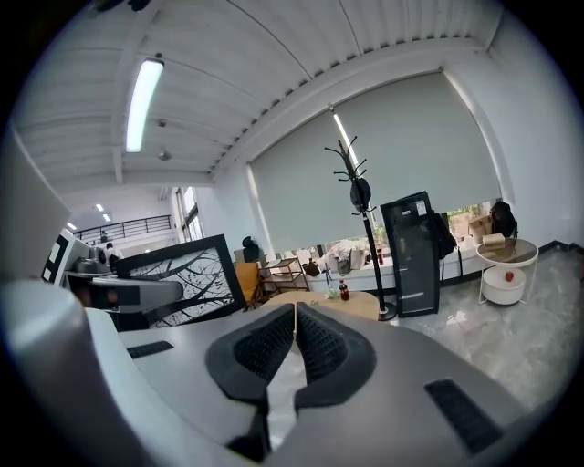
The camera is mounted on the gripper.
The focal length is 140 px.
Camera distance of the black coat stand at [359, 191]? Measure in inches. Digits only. 45.2
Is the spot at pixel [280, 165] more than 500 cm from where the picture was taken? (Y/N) N
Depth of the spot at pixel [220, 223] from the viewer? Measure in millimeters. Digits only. 3083
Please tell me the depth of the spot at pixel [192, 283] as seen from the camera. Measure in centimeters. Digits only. 15.5
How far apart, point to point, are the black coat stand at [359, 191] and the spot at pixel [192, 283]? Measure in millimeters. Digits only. 1300
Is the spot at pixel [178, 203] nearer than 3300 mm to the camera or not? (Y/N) N
